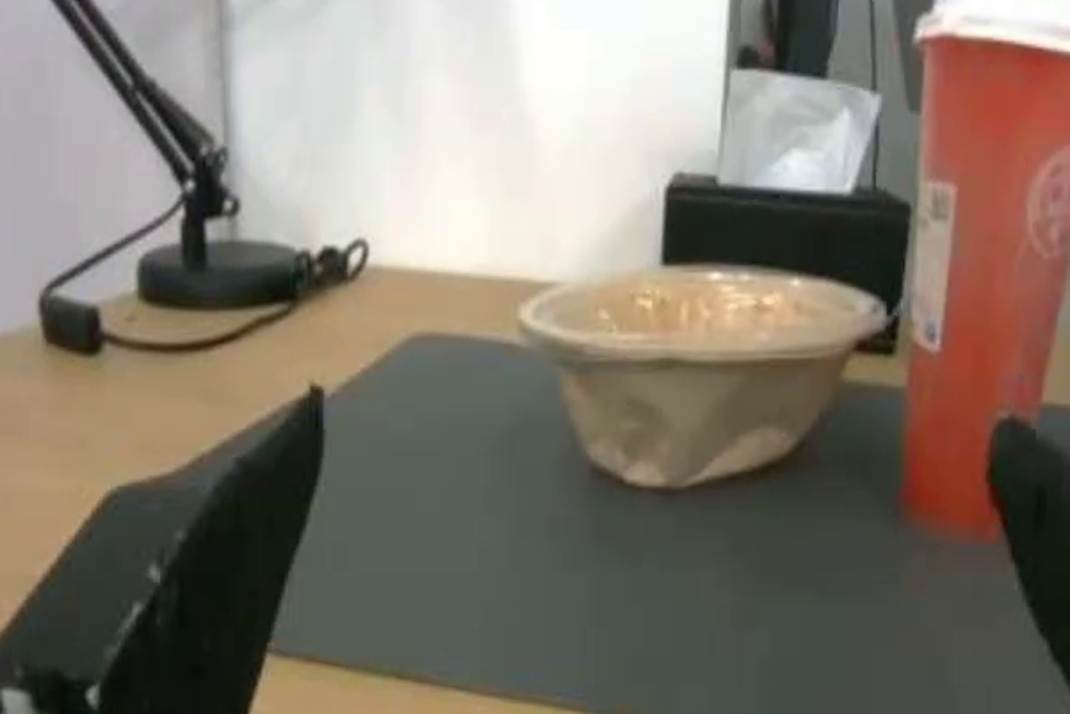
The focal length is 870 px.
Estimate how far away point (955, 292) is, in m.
0.393
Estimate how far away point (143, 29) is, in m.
0.909
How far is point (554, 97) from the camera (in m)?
0.880
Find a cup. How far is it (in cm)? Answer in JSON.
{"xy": [1017, 54], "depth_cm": 35.9}
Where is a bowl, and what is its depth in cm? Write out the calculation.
Pixel: (697, 369)
Opposite edges: (563, 397), (857, 343)
Apparent span = sqrt((857 - 563)^2 + (397 - 343)^2) = 299 px
True span ≈ 14.7 cm
Distance from the camera = focal length * true span / apparent span = 870 * 14.7 / 299 = 42.8 cm
